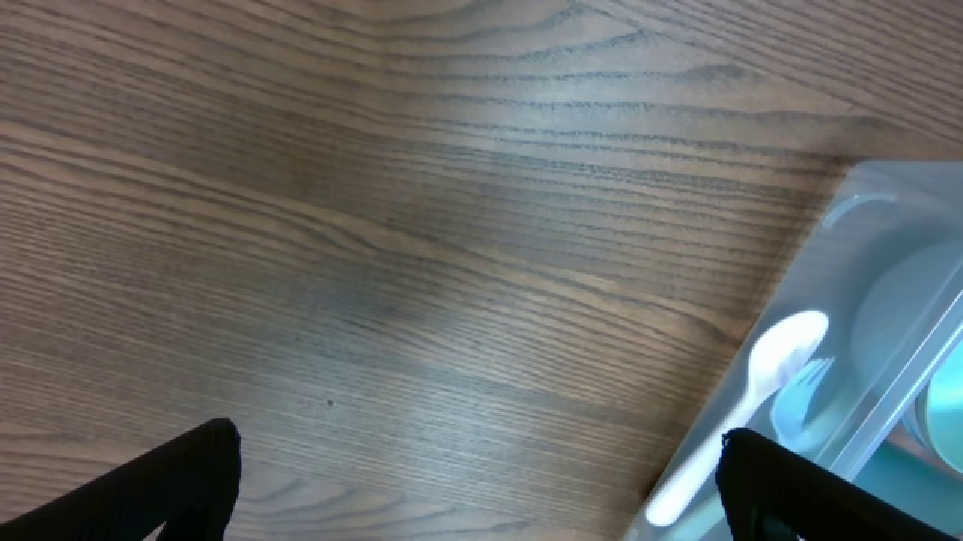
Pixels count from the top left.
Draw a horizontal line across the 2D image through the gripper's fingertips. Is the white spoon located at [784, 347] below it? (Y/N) N
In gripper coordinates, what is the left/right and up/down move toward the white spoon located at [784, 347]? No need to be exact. right: 17 cm, down: 8 cm
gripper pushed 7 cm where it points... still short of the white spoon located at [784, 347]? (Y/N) Y
